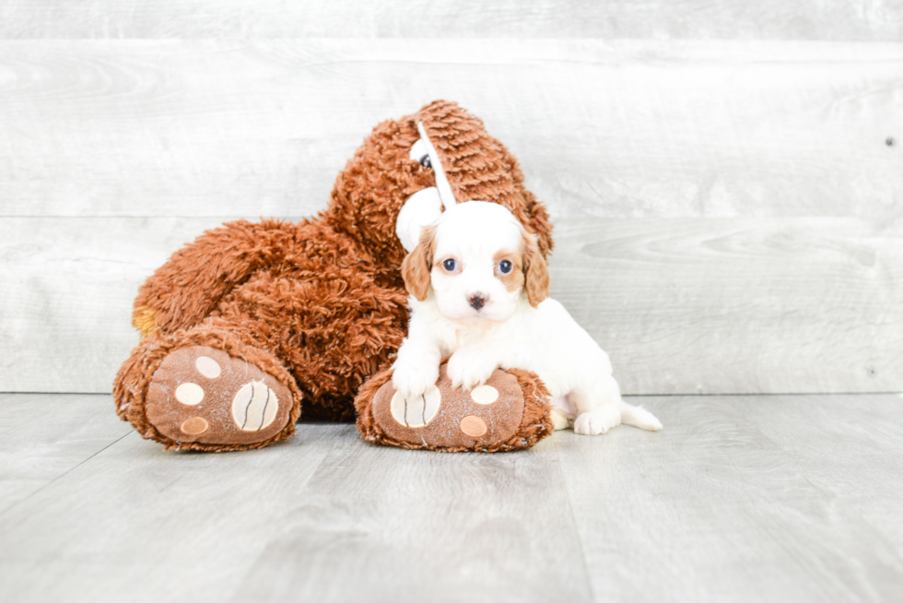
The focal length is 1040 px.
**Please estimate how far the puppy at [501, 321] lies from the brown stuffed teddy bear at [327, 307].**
Roughly 179 mm.

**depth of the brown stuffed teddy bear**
Roughly 958 mm.

